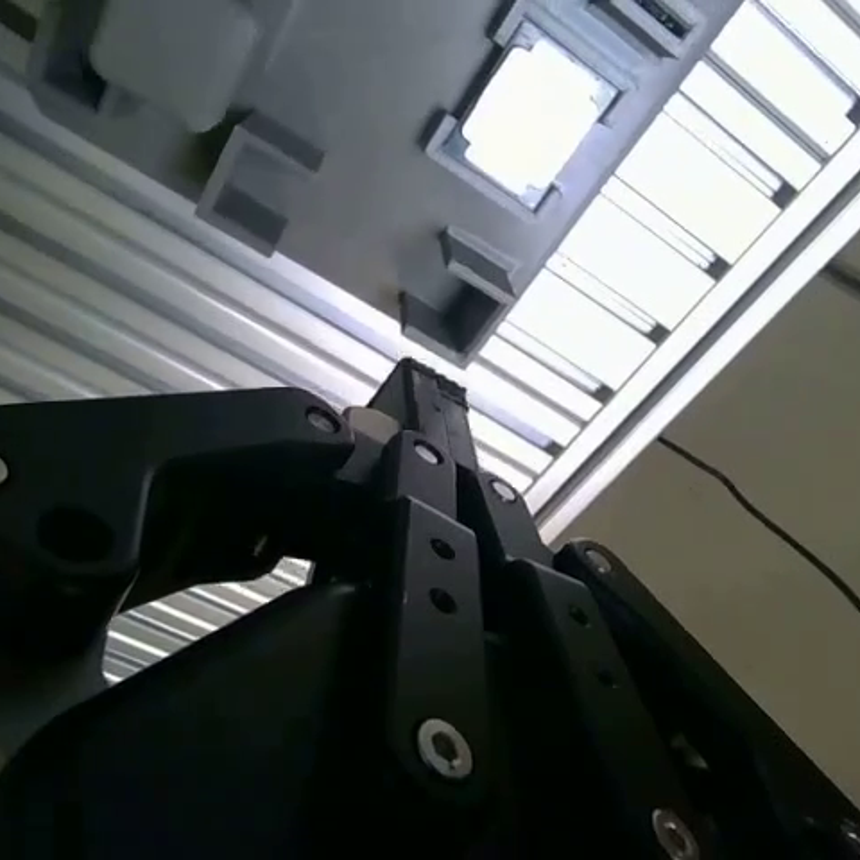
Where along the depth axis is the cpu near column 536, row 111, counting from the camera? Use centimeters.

about 27.1 centimeters

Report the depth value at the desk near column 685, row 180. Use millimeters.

about 307 millimeters

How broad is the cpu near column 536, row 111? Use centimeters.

about 4.2 centimeters

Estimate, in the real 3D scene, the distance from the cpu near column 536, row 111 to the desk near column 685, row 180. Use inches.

about 3.2 inches

